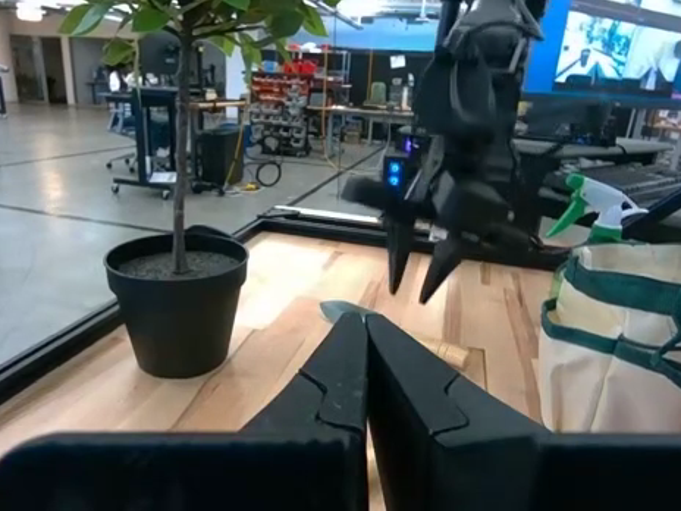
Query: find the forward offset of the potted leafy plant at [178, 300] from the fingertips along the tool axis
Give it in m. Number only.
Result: 0.255
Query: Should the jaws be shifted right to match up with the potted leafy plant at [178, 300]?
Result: No.
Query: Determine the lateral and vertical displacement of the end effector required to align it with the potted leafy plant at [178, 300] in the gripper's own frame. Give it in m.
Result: 0.128 left, 0.115 down
